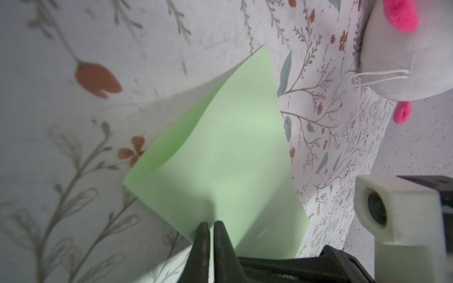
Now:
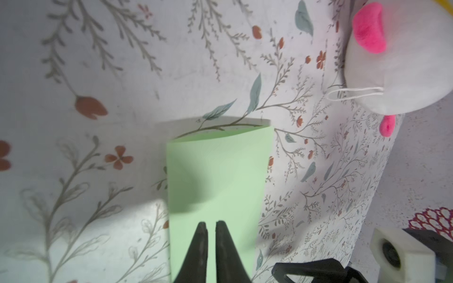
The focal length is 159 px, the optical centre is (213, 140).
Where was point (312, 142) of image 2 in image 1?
[327, 132]
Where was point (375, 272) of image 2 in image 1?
[366, 256]
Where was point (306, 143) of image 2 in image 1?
[323, 132]
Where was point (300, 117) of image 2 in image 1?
[321, 103]
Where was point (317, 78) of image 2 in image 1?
[338, 62]
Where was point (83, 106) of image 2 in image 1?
[88, 78]
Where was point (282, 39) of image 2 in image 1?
[313, 11]
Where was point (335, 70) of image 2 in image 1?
[353, 54]
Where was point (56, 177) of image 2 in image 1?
[50, 183]
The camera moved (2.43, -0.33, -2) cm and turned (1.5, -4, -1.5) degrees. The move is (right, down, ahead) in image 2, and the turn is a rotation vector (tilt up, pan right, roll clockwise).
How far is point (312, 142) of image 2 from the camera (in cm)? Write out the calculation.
In image 1: (327, 132)
Lens distortion: small
Without the rotation = (327, 132) rotated by (-1.5, 4, 1.5) degrees = (345, 139)
Parallax in x = 345 - 312 = 33 px
Pixels from centre = 345 - 213 = 132 px
Depth = (focal length × move right - pixels from centre × move ahead) / parallax = (159 × 2.43 - 132 × (-2)) / 33 = (386.37 - (-264)) / 33 = 650.37 / 33 = 19.7 cm
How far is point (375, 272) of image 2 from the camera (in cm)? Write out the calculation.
In image 1: (366, 256)
Lens distortion: small, but non-square pixels can throw off triangulation
Estimated depth ≈ 51.4 cm
